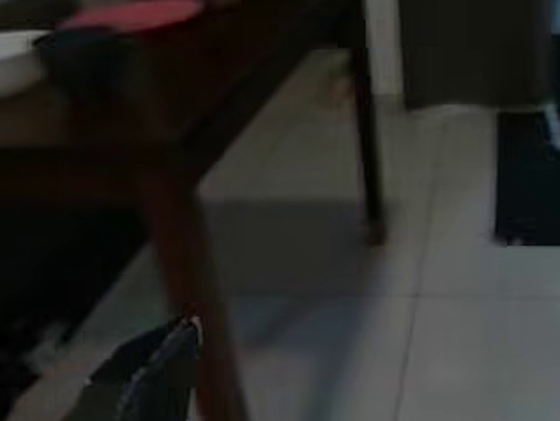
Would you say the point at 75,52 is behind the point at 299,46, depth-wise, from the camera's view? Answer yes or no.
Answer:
no
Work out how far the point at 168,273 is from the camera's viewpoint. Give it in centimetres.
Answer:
69.5 cm
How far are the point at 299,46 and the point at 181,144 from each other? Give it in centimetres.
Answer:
37.5 cm
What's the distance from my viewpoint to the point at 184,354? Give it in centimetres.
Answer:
10.2 cm
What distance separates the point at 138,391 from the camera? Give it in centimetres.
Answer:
8.6 cm
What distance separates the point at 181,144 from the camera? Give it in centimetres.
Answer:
63.6 cm
